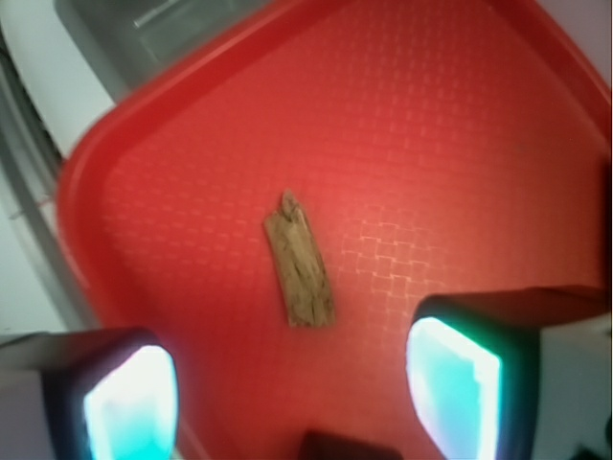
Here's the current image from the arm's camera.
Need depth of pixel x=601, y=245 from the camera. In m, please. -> 0.15 m
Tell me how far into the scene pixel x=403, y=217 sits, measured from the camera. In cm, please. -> 15 cm
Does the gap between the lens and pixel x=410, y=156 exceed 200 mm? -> no
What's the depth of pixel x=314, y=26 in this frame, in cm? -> 17 cm
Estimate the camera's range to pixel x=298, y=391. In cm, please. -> 14 cm
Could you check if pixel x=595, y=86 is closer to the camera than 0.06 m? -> no
